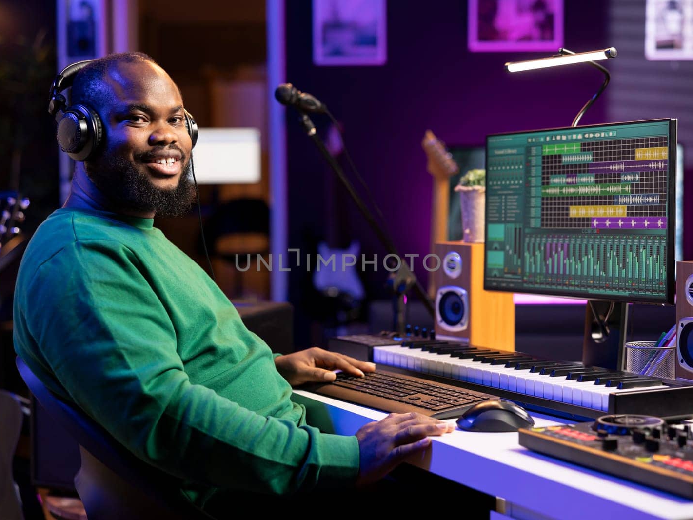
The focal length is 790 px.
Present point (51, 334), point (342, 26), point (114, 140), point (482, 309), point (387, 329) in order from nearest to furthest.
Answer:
point (51, 334) → point (114, 140) → point (482, 309) → point (387, 329) → point (342, 26)

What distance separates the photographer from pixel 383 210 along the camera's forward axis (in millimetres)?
5098

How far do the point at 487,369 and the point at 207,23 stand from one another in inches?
316

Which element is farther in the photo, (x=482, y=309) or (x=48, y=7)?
(x=48, y=7)

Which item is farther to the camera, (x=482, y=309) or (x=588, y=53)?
(x=482, y=309)

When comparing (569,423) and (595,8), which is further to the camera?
(595,8)

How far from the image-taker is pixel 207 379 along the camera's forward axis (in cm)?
134

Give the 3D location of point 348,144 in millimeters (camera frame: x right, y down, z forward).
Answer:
(12, -734, 4980)

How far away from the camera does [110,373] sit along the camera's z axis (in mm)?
1109

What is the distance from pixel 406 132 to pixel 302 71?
0.77 m

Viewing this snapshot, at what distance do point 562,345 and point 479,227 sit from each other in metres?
1.22

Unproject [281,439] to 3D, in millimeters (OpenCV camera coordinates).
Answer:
(-99, 272, 1190)

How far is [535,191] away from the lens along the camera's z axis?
1781mm

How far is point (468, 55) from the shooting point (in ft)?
16.5

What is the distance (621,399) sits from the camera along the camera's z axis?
4.07ft

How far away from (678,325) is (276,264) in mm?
3749

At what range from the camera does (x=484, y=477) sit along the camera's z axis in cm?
111

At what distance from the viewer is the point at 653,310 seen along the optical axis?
2321mm

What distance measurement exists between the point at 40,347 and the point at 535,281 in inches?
42.8

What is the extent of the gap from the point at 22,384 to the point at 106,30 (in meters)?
2.35

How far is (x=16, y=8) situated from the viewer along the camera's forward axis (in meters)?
5.18

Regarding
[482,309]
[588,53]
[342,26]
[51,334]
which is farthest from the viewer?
[342,26]

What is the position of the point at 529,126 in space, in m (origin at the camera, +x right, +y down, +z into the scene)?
(1.18, -0.86, 5.08)
